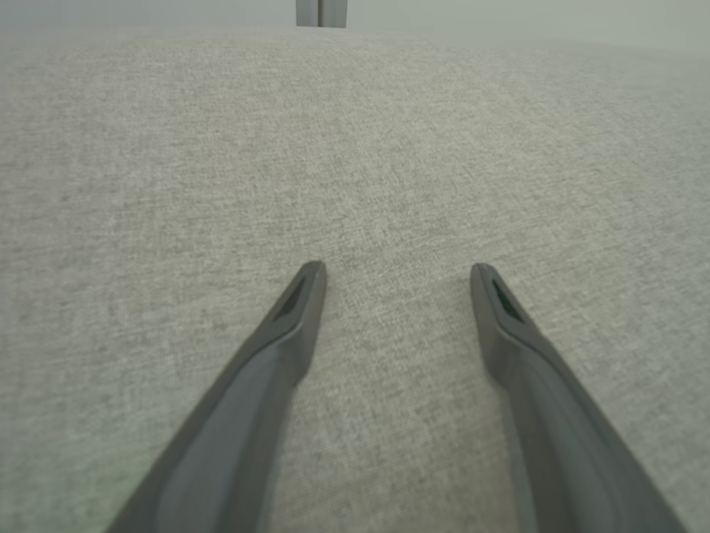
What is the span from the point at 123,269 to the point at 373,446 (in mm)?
75

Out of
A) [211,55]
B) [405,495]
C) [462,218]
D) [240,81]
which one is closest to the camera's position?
[405,495]

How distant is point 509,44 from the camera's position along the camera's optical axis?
0.844ft

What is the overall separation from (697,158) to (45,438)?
0.865 feet

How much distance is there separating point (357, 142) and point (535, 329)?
96 millimetres

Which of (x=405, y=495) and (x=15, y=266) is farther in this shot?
(x=15, y=266)

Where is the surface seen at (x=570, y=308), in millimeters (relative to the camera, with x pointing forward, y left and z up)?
(97, -61, -12)

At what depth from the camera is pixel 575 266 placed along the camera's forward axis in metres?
0.11

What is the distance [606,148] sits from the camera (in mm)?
155

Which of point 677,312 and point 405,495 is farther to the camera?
point 677,312

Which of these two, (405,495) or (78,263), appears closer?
(405,495)

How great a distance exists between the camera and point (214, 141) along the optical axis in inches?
5.23

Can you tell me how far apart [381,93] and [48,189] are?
0.13m

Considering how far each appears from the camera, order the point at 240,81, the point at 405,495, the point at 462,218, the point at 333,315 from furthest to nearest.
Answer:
the point at 240,81, the point at 462,218, the point at 333,315, the point at 405,495

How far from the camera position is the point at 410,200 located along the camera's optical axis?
0.12 metres

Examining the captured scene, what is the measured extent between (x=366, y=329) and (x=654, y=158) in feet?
0.55

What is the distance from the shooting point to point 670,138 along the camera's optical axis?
0.17 metres

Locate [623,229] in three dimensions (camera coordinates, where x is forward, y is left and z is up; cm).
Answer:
(11.9, -9.6, 1.3)

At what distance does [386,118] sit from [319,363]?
112mm

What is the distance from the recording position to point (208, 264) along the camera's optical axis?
0.10m

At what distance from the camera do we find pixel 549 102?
18.6 cm

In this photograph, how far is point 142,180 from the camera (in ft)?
0.38

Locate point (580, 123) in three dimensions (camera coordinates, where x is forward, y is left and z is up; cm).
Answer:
(17.2, -11.6, 7.4)
